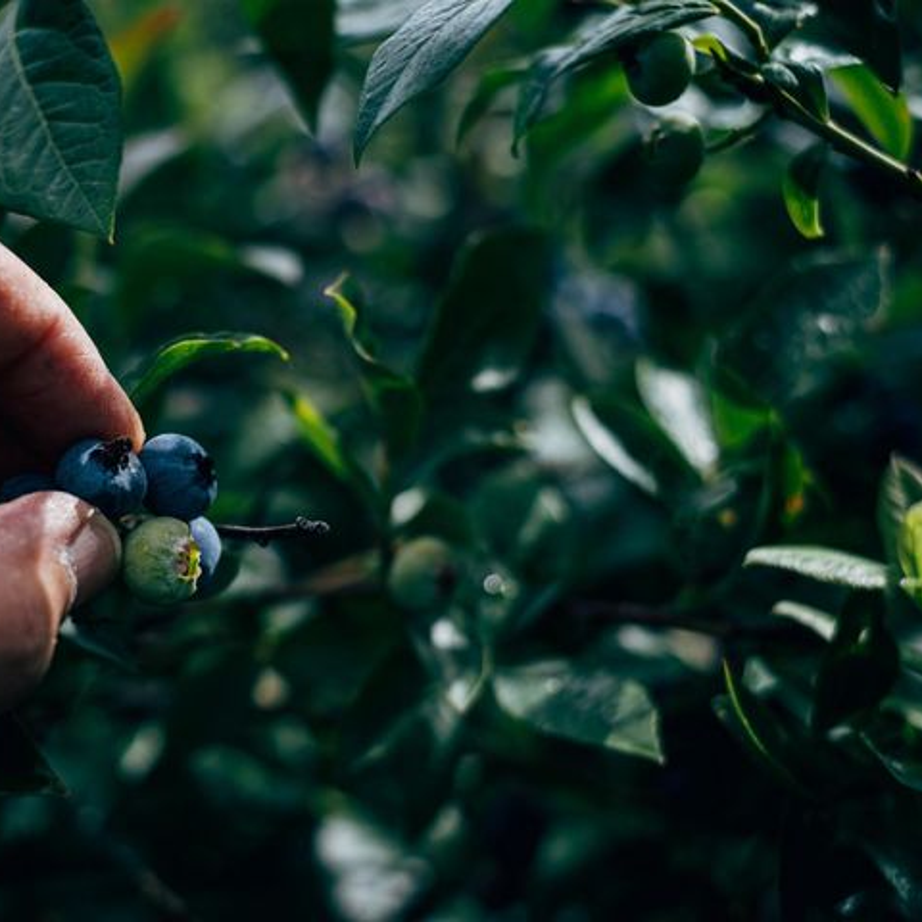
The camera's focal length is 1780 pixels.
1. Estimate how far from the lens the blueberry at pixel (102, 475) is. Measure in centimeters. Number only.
25.9
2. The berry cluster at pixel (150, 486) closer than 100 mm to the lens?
No.
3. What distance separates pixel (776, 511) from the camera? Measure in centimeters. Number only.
32.7
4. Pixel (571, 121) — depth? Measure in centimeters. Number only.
38.7
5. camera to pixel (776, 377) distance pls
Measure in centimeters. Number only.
35.3
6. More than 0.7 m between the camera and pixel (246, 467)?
No.
